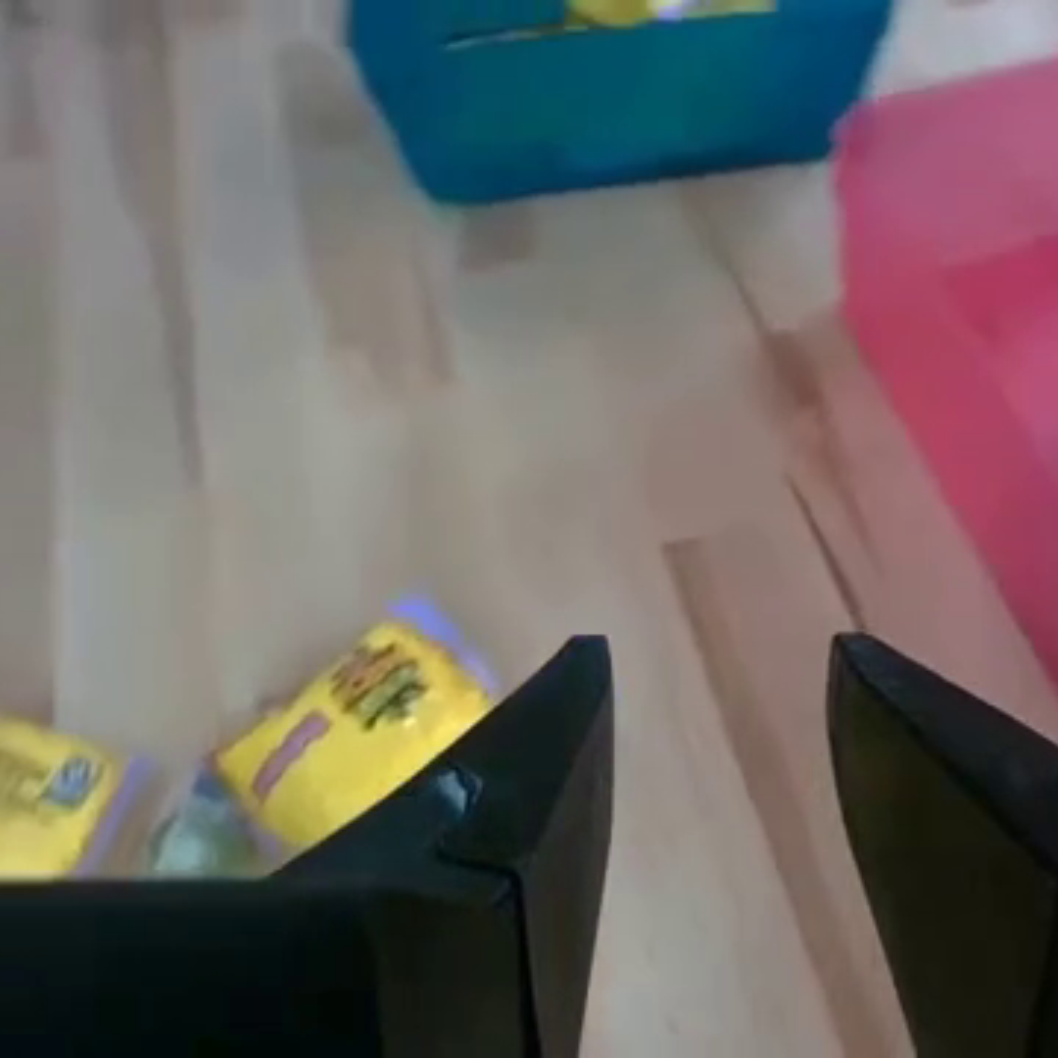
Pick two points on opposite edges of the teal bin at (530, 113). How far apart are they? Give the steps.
Real size ≈ 16.4 cm
Opposite edges: (377, 101), (850, 101)
Size in the image = 850 − 377 = 473 px
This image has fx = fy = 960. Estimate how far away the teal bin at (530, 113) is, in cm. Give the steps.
Distance = focal length × real size / size in the image = 960 × 16.4 / 473 = 33.3 cm
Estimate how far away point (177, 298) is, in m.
0.345
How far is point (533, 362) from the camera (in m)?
0.320
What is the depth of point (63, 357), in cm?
33.4
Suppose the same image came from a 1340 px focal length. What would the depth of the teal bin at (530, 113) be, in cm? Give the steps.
Distance = focal length × real size / size in the image = 1340 × 16.4 / 473 = 46.5 cm
